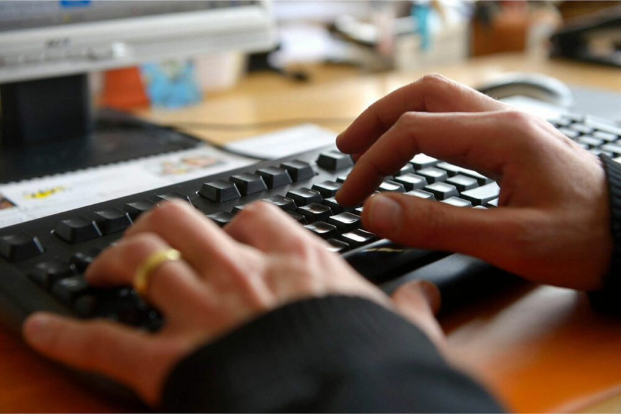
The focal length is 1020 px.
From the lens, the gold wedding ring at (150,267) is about thirty-eight centimetres away.
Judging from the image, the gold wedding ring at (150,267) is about two centimetres long.
